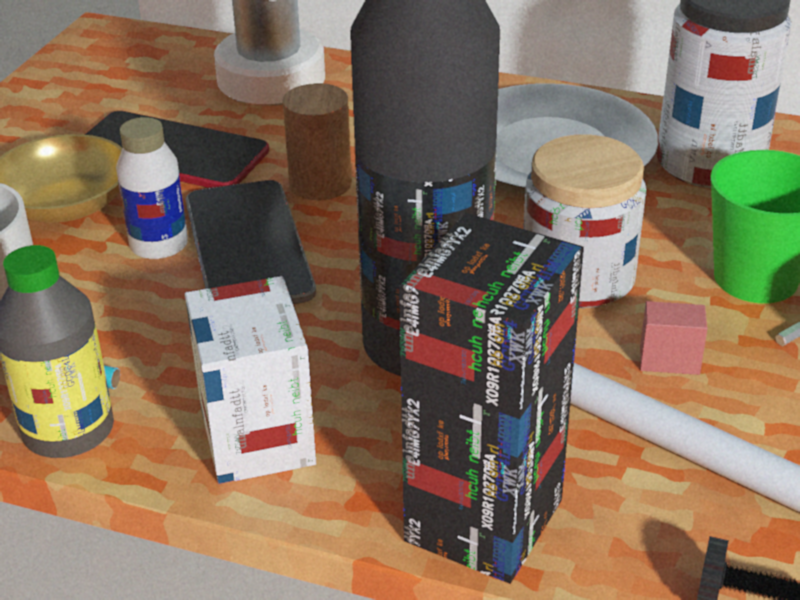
What's the distance from my viewpoint to the phone @ [249, 237]? Use centimetres.
Answer:
99.3
Find the distance between the bowl @ [62, 175] and the phone @ [249, 237]. Use centimetres.
Answer:
18.8
How far back from the lens is the spot at pixel [533, 487]? Use centimetres.
Answer:
71.6
closer one? the cylinder @ [318, 141] / the spot at pixel [515, 426]
Answer:
spot at pixel [515, 426]
Report the point-to-point distance between the box @ [252, 378] and the cylinder @ [318, 141]. Use centimetres.
Answer:
31.0
Say which is nearer to the lens: the box @ [252, 378] or the bowl @ [62, 175].
Answer:
box
ok so the spot at pixel [791, 400] and the spot at pixel [231, 166], which one is further away from the camera in this shot
Answer:
spot at pixel [231, 166]
distance camera the spot at pixel [69, 402]
Use centimetres.
Answer:
79.4
